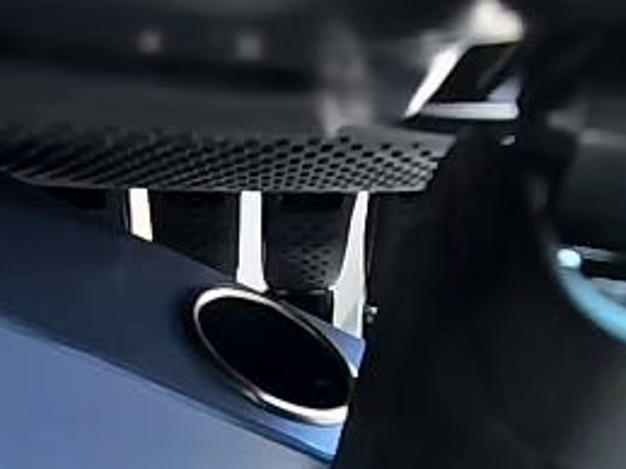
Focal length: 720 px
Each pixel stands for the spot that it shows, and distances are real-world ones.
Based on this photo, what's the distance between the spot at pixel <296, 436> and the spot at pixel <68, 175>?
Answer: 0.041 m
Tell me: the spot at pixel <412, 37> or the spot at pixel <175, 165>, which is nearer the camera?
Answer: the spot at pixel <412, 37>
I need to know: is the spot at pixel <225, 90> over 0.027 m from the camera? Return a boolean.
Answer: true
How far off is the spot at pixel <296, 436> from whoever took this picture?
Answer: 0.079 m
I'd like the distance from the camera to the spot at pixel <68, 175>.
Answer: 0.087 m
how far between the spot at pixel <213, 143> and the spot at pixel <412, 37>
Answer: 0.028 m
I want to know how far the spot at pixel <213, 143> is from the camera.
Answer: 0.076 m
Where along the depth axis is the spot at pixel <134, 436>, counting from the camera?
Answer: 0.088 m
